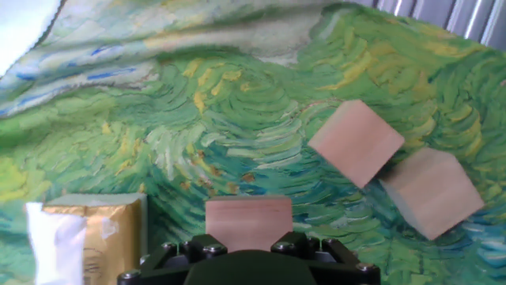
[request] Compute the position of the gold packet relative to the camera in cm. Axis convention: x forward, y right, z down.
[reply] (34.2, -13.4, 10.5)
